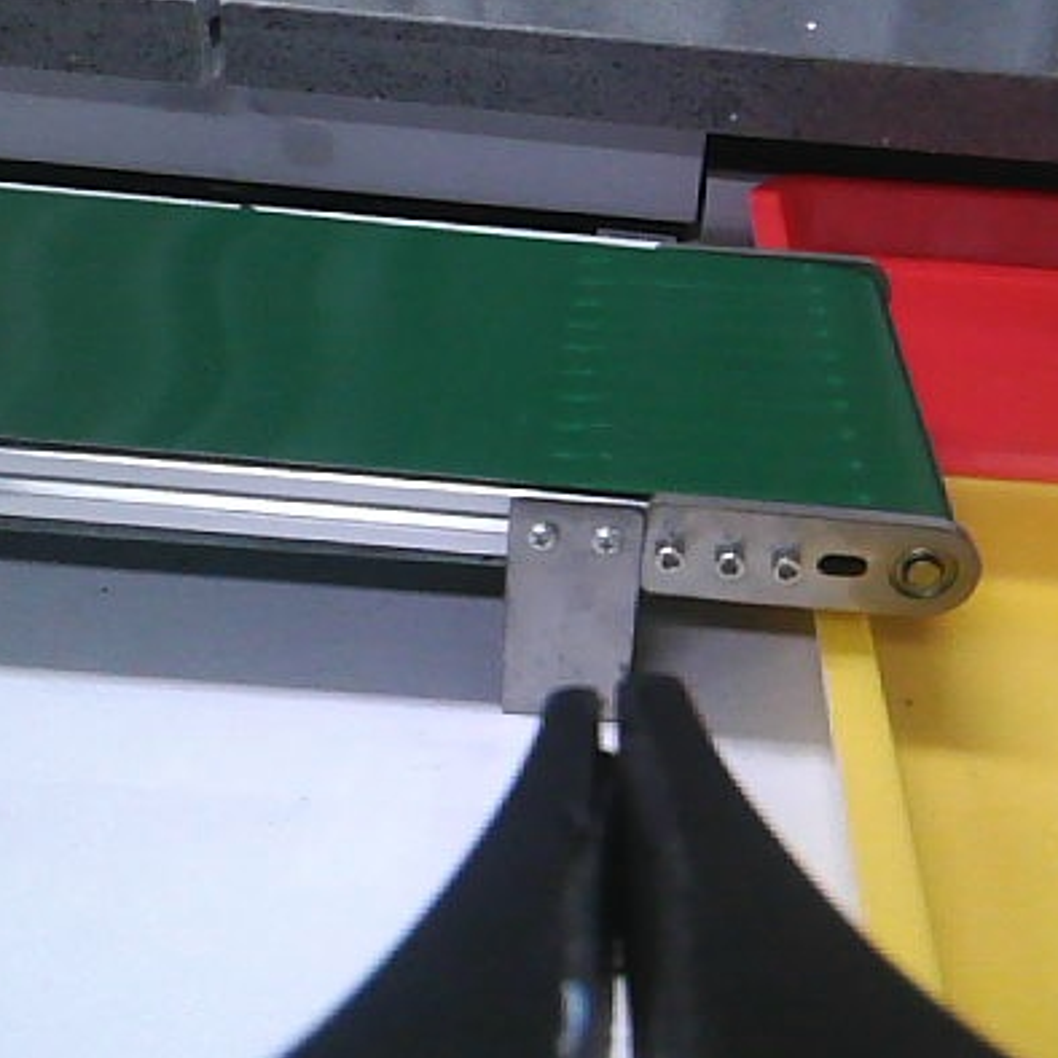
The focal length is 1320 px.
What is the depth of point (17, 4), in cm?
58.0
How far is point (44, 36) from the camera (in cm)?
58.7
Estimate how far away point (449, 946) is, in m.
0.074
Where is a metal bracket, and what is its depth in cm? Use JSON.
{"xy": [573, 565], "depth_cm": 32.6}
